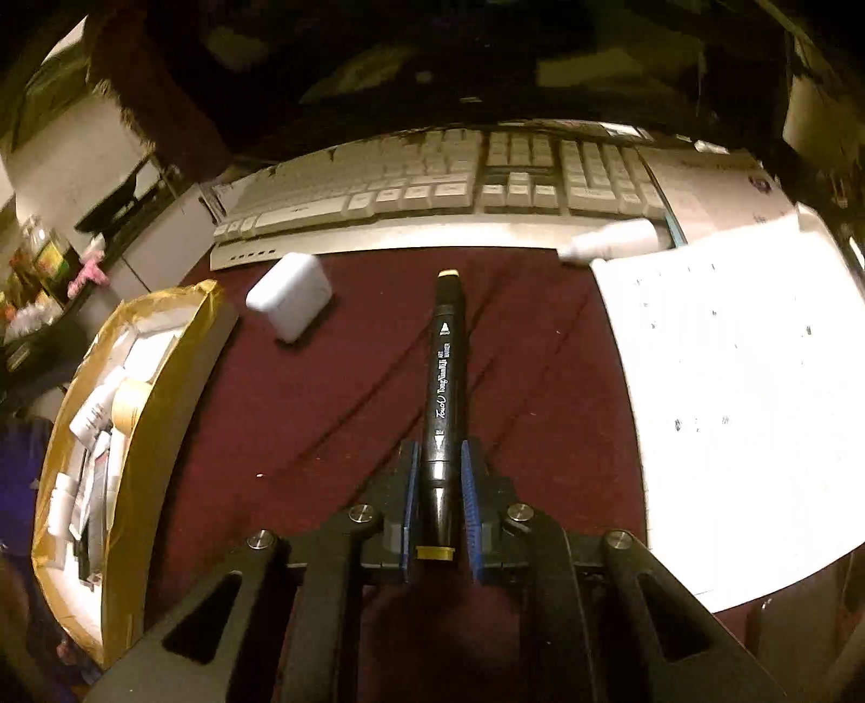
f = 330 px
Operator: Looking from the camera, should the label 'the black marker near [443, 420] is on the left of the white charger near [292, 291]' be rejected?
Robot: yes
Operator: If someone behind the camera can't find the white charger near [292, 291], should I say check to the right or left of the black marker near [443, 420]?
Robot: left
Operator: Suppose the picture is drawn on a screen starting at its top row. Which shows up first, the black marker near [443, 420] or the white charger near [292, 291]?
Robot: the white charger
